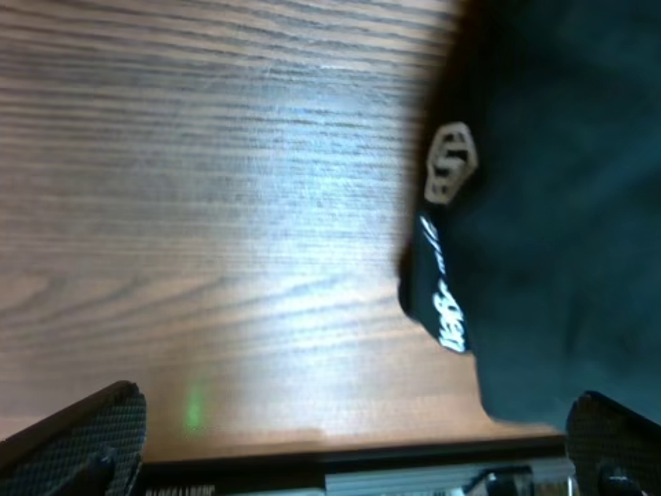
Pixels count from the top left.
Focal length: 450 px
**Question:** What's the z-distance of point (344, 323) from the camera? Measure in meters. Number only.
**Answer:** 0.22

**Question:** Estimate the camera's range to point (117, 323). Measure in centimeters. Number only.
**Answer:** 21

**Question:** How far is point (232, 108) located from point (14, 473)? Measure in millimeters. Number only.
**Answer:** 103

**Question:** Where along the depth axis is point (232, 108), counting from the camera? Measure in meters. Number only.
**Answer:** 0.14

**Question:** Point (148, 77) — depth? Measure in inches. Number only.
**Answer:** 5

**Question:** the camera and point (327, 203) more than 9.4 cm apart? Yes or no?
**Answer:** yes

